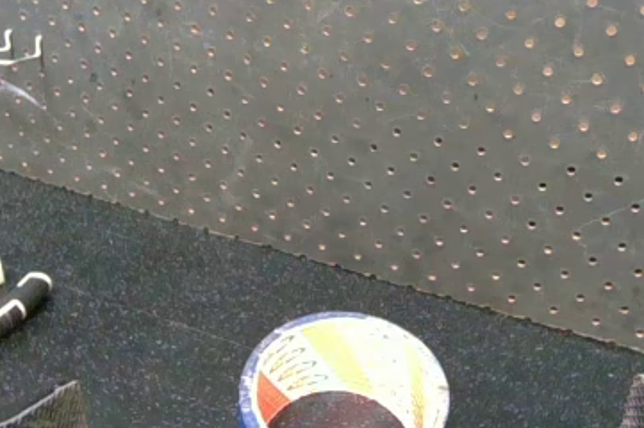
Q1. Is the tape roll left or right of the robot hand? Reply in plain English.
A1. It's left for the tape roll.

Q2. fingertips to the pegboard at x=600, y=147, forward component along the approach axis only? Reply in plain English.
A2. 231 mm along the approach axis.

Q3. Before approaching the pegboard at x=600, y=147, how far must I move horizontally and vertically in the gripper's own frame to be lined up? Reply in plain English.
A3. Move 131 mm to the right and 50 mm down.

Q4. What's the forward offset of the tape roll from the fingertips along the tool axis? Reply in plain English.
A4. 152 mm or so.

